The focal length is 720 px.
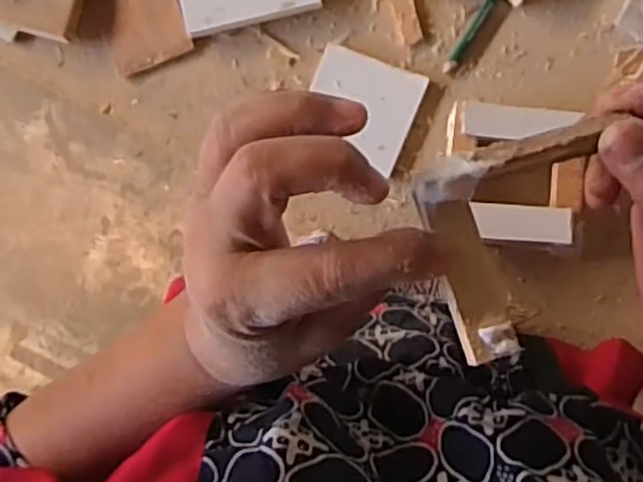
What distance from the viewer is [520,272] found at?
535mm

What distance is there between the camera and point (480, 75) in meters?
0.540

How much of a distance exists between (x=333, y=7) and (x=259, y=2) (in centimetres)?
5.7

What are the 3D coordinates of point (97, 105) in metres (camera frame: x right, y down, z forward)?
(-0.173, -0.105, 0.557)

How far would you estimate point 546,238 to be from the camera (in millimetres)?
499

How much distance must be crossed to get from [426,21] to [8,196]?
1.153 meters

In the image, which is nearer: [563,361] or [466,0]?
[563,361]

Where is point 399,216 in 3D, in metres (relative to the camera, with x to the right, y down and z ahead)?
(0.058, -0.018, 0.538)

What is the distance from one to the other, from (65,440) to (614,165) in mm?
270

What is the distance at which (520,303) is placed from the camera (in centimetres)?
53.6

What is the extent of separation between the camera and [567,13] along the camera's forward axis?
1.759 ft

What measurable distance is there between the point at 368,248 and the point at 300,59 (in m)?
0.342

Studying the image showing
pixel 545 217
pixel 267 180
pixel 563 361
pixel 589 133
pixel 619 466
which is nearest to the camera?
pixel 267 180

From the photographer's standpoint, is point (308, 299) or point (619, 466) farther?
point (619, 466)

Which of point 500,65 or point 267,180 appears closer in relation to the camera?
point 267,180

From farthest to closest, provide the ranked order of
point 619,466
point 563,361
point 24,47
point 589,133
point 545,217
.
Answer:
point 24,47
point 545,217
point 563,361
point 619,466
point 589,133

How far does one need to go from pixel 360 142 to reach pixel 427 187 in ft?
0.966

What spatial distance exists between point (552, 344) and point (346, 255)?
0.280 m

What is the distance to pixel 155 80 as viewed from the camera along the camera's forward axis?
1.819 ft

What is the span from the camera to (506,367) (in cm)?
41.3

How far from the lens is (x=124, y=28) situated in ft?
1.806

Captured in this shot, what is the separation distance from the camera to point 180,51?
1.800 feet

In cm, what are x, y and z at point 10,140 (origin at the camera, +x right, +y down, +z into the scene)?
(-62.0, -20.1, 143.3)
